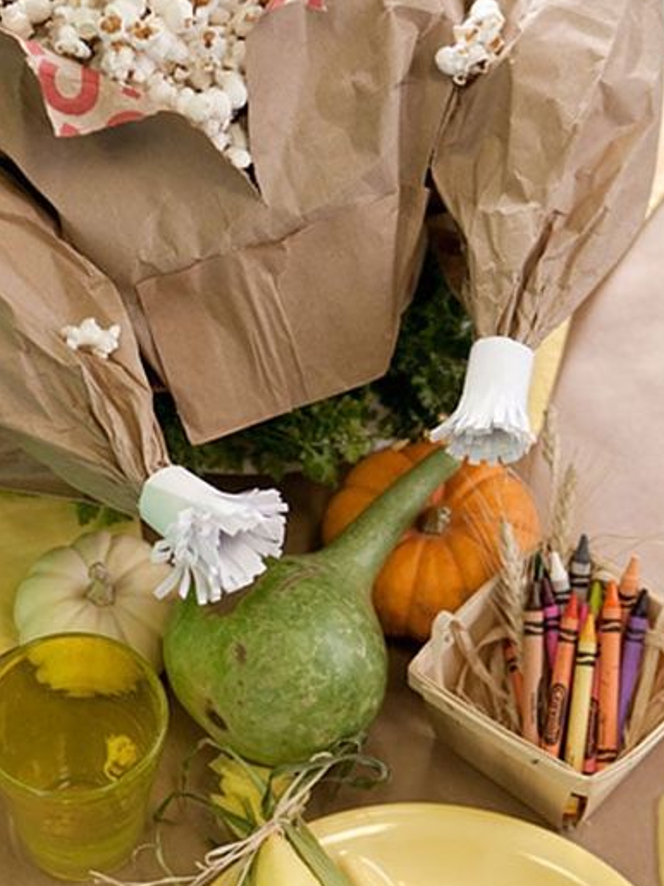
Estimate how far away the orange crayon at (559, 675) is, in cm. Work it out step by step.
Edge pixels: (571, 592), (549, 750)
Actual size ≈ 9.2 cm
Apparent size = √((571 − 549)² + (750 − 592)²) = 160 px
Focal length ≈ 1890 px
Depth = focal length × actual size ÷ apparent size = 1890 × 9.2 ÷ 160 = 108.7 cm
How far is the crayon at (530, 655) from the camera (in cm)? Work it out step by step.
Edge pixels: (536, 583), (527, 742)
Actual size ≈ 9.1 cm
Apparent size = √((536 − 527)² + (742 − 583)²) = 159 px
Depth = focal length × actual size ÷ apparent size = 1890 × 9.1 ÷ 159 = 108.2 cm
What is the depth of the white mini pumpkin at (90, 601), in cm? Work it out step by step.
Edge pixels: (13, 604), (169, 604)
Actual size ≈ 9.7 cm
Apparent size = 169 − 13 = 156 px
Depth = focal length × actual size ÷ apparent size = 1890 × 9.7 ÷ 156 = 117.5 cm
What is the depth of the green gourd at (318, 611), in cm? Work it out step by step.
Edge pixels: (162, 641), (458, 464)
Actual size ≈ 19.8 cm
Apparent size = √((458 − 162)² + (641 − 464)²) = 345 px
Depth = focal length × actual size ÷ apparent size = 1890 × 19.8 ÷ 345 = 108.5 cm
